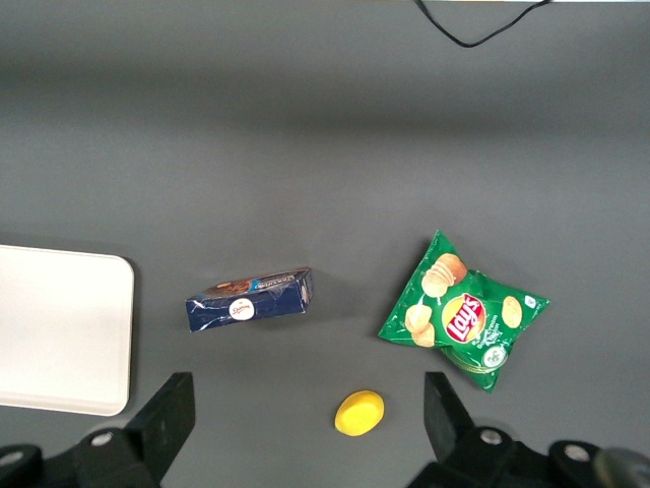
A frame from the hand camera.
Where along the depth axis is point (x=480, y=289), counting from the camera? 0.553 metres, roughly.
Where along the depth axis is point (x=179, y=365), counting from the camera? 0.632 metres, roughly.
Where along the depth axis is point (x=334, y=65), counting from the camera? 0.563 metres, roughly.
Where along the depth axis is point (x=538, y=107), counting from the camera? 0.573 metres, roughly.
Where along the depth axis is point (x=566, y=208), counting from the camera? 0.590 metres, roughly.
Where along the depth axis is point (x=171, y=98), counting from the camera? 0.567 metres, roughly.
